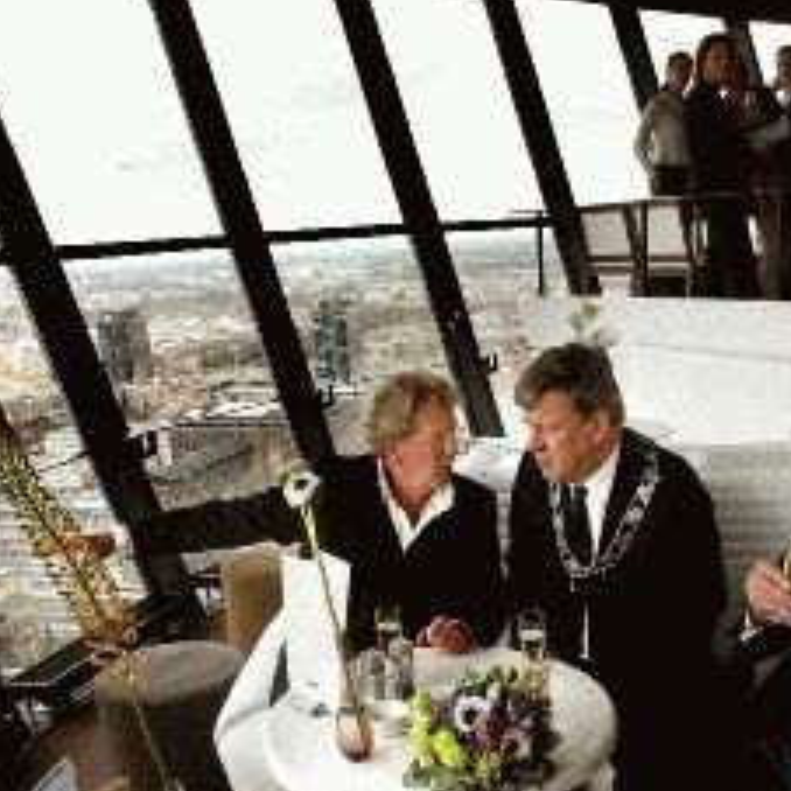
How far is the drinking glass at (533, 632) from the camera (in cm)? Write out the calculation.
Edge pixels: (529, 607), (535, 662)
Actual size ≈ 13.0 cm
Apparent size = √((535 - 529)² + (662 - 607)²) = 55 px
Focal length ≈ 1000 px
Depth = focal length × actual size / apparent size = 1000 × 13.0 / 55 = 236.4 cm
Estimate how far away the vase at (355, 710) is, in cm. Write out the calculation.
Edge pixels: (355, 659), (354, 761)
Actual size ≈ 21.5 cm
Apparent size = √((355 - 354)² + (761 - 659)²) = 102 px
Depth = focal length × actual size / apparent size = 1000 × 21.5 / 102 = 210.8 cm
